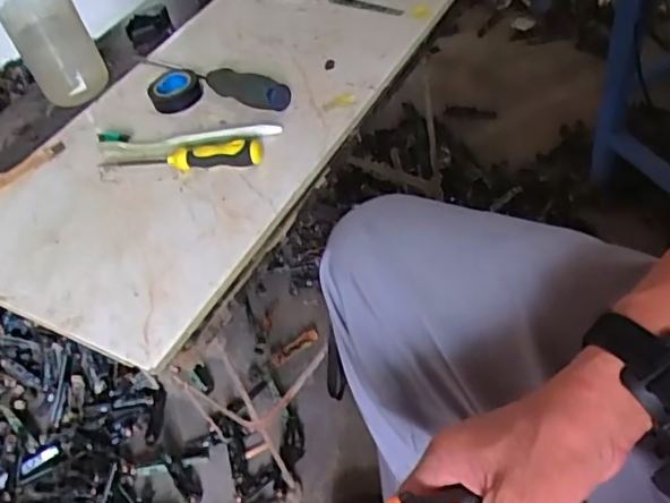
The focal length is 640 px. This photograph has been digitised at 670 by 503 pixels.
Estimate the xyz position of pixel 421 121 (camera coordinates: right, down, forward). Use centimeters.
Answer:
(15.0, -22.4, 111.6)

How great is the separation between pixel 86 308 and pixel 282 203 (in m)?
0.166

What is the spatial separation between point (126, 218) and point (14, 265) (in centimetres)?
9.5

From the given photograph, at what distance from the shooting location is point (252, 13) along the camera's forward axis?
701 millimetres

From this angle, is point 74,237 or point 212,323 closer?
point 212,323

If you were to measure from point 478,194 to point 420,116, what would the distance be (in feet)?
0.631

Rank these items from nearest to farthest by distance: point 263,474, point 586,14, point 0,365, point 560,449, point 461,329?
point 560,449
point 461,329
point 263,474
point 0,365
point 586,14

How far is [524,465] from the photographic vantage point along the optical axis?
29.9 cm

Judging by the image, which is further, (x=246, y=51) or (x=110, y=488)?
(x=110, y=488)

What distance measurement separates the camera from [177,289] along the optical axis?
0.468 m

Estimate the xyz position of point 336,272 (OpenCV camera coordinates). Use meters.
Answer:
(0.001, 0.015, 0.468)

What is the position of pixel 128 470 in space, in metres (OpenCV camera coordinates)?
(-0.273, 0.289, 0.851)

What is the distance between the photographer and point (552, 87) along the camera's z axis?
1163 mm

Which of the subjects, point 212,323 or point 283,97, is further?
point 283,97

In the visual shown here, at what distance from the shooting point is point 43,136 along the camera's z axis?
66.9cm

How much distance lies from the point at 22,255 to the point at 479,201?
72.2 cm

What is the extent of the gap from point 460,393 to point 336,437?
0.449 meters

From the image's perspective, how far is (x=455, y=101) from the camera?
3.790ft

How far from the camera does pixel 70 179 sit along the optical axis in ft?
1.927

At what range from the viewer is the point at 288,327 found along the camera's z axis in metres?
0.980

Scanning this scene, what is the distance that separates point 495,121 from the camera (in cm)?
115.0

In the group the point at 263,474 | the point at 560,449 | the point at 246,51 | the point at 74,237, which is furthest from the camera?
the point at 263,474

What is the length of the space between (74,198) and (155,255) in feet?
0.422
